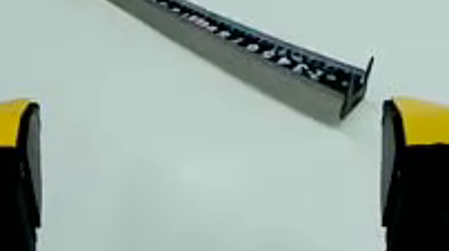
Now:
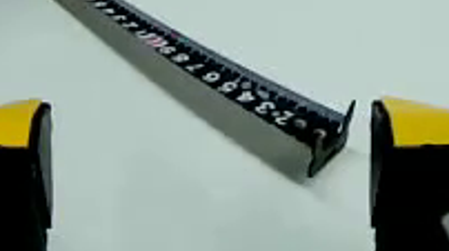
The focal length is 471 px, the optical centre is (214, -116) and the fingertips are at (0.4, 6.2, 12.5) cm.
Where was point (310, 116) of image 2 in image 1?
[338, 72]
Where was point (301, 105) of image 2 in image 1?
[329, 65]
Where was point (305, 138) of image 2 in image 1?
[338, 87]
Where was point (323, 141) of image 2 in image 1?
[352, 89]
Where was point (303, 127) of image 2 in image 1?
[333, 80]
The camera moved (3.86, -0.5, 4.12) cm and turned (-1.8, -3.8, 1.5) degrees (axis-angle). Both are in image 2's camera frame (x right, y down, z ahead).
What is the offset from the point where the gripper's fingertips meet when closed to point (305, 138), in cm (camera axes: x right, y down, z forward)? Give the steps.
Match in image 1: (338, 87)
Lens distortion: too large to triangulate
Estimated depth ≈ 14.8 cm
Right of the camera ≈ 3.2 cm
Down from the camera ≈ 9.0 cm
Offset = (right, down, depth) - fingertips = (3.2, 9.0, 14.8) - (0.4, 6.2, 12.5) = (2.8, 2.8, 2.3) cm
Between the fingers? no
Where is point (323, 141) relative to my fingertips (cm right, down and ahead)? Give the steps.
Match in image 1: (352, 89)
Lens distortion: too large to triangulate
Estimated depth ≈ 14.6 cm
Right of the camera ≈ 3.9 cm
Down from the camera ≈ 9.1 cm
Offset = (right, down, depth) - fingertips = (3.9, 9.1, 14.6) - (0.4, 6.2, 12.5) = (3.5, 2.9, 2.1) cm
Between the fingers? no
